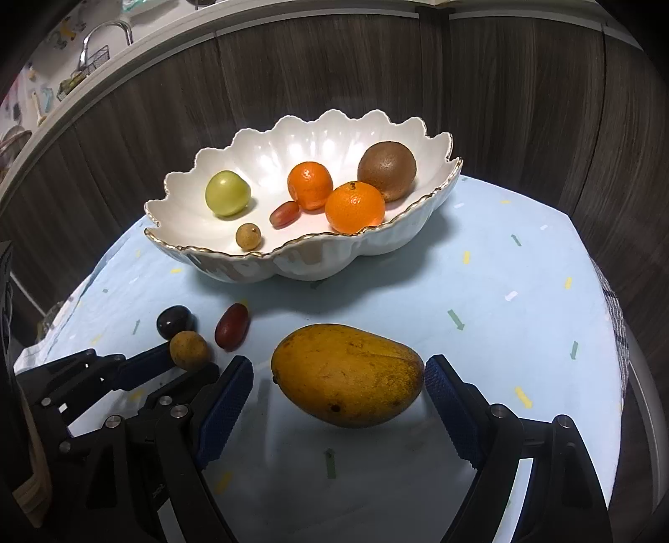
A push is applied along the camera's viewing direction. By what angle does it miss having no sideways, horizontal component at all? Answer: 45 degrees
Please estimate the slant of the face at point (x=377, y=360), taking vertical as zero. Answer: 70 degrees
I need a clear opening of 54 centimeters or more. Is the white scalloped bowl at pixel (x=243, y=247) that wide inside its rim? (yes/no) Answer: no
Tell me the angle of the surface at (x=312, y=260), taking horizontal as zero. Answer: 69 degrees
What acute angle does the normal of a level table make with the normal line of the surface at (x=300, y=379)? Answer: 31 degrees
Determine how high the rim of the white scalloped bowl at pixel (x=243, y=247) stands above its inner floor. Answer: 6 centimeters
